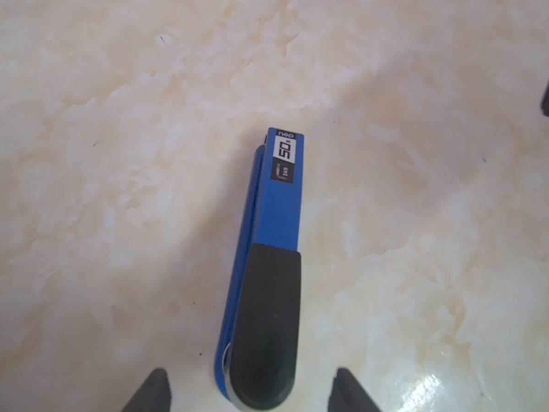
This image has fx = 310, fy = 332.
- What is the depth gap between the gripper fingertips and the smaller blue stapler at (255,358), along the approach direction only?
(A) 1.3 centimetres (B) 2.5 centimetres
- B
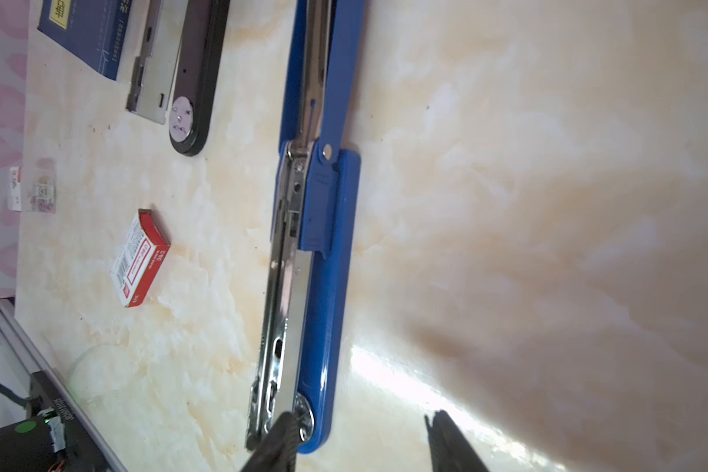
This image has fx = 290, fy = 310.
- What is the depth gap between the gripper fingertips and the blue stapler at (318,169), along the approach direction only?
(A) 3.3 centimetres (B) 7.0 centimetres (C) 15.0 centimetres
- B
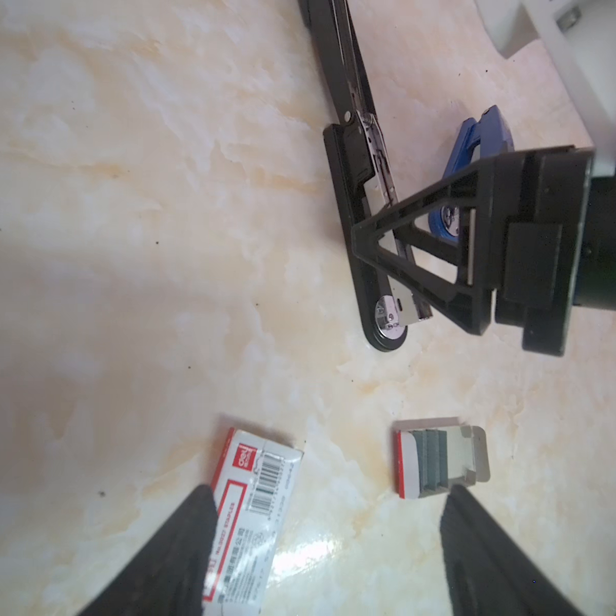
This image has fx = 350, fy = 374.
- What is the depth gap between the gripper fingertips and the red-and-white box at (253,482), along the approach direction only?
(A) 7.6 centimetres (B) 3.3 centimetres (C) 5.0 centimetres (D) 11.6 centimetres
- C
